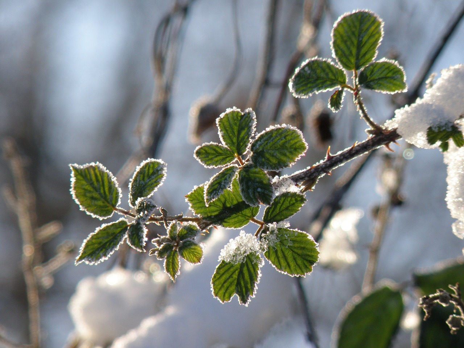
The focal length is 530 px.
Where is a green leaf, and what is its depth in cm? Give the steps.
Location: (223, 207)
Edge pixels: (186, 198), (257, 213)
Span in pixels = sqrt((257 - 186)**2 + (213 - 198)**2) = 73 px
True span ~ 4.2 cm
Distance = focal length * true span / span in pixels = 530 * 4.2 / 73 = 30.5 cm
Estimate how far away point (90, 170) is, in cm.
32.3
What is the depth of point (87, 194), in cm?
32.1
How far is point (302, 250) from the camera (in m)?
0.307
